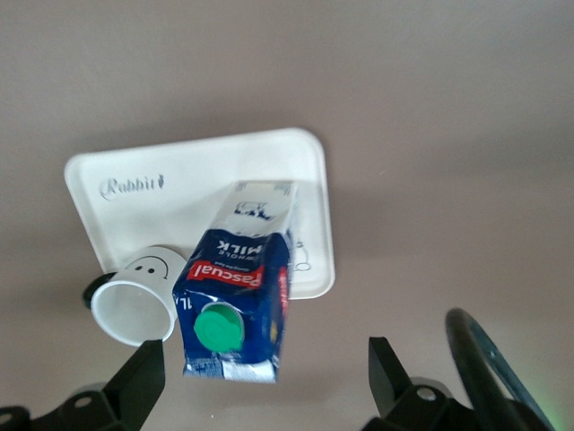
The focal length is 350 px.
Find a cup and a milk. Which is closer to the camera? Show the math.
Cup: pixel (134, 306), depth ≈ 43.6 cm
Milk: pixel (239, 293), depth ≈ 23.6 cm
Depths: 23.6 < 43.6
Closer: milk
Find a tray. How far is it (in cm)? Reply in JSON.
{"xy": [179, 180], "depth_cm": 41.4}
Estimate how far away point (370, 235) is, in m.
0.425
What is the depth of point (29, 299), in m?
0.523
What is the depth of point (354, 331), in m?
0.492
